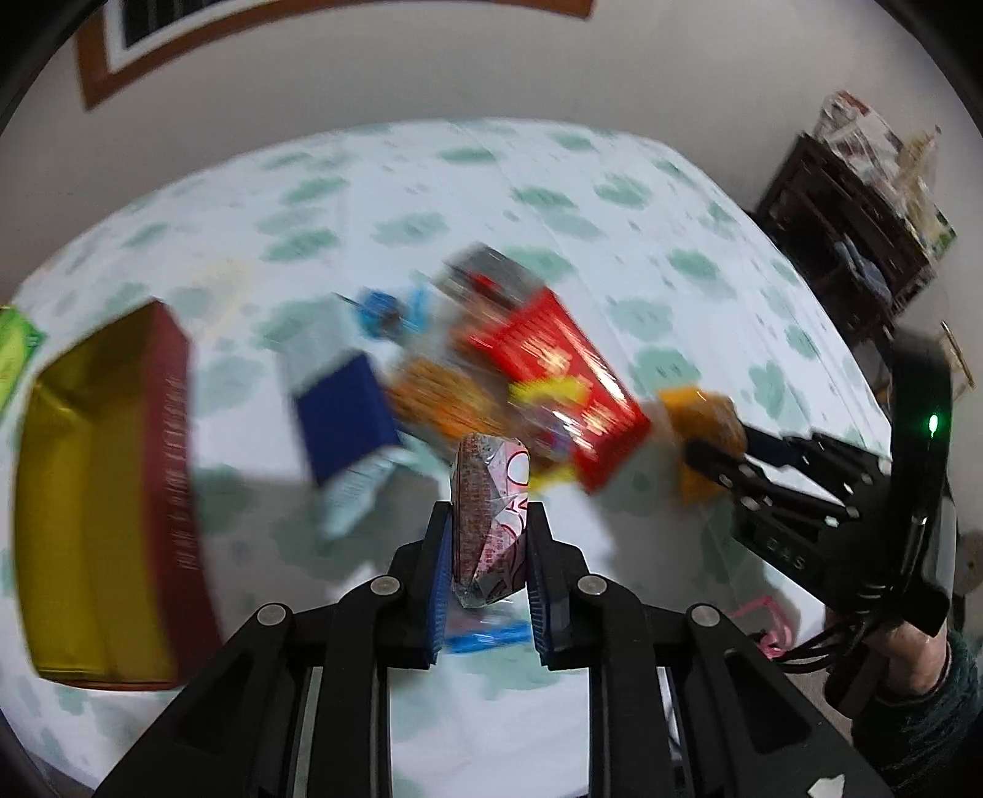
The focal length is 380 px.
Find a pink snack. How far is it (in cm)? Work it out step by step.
Location: (489, 477)
Edge pixels: (453, 519), (525, 522)
Apparent size = √((525 - 453)² + (522 - 519)²) = 72 px
True size ≈ 2.2 cm
Distance from the camera = focal length · true size / apparent size = 380 · 2.2 / 72 = 11.6 cm
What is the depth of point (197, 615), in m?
0.123
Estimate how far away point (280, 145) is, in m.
0.360
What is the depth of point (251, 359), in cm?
21.2
